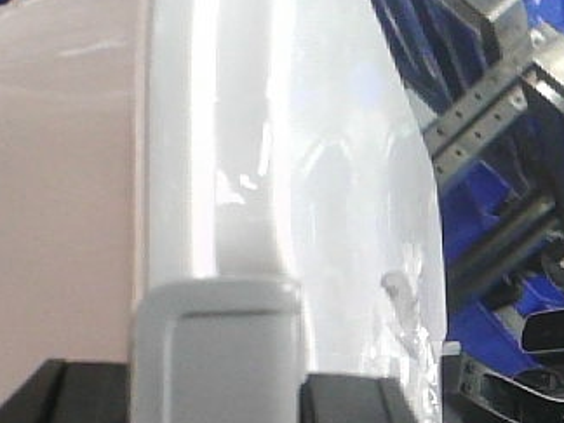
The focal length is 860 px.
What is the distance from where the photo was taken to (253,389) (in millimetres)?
96

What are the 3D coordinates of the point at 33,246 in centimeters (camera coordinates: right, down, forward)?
(-4.2, 0.6, 14.2)

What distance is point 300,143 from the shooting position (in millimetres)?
150

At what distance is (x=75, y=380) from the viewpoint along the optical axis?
100 mm

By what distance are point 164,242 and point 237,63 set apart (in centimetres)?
3.0

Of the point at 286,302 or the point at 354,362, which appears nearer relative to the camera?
the point at 286,302

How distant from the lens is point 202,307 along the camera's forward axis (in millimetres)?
98

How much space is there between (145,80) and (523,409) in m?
0.366

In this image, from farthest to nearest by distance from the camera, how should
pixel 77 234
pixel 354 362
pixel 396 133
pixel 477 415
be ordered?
1. pixel 477 415
2. pixel 396 133
3. pixel 354 362
4. pixel 77 234

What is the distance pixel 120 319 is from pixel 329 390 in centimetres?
4.4

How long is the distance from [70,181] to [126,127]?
1.4 cm

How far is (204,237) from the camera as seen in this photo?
0.107 m

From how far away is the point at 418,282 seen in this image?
250 millimetres

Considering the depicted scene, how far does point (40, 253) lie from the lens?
142 millimetres

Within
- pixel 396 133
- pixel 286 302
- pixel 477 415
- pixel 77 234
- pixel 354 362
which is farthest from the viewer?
pixel 477 415

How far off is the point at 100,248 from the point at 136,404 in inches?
1.91

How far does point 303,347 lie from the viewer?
0.335 ft

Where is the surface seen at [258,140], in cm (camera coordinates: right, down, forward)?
(-0.3, -1.0, 11.9)

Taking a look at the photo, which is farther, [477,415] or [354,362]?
[477,415]

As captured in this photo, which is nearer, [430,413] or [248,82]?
[248,82]

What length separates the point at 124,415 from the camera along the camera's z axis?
0.314ft

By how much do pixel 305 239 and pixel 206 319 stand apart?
5.3 cm

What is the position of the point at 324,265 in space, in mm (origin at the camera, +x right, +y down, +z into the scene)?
(8, 10, 161)
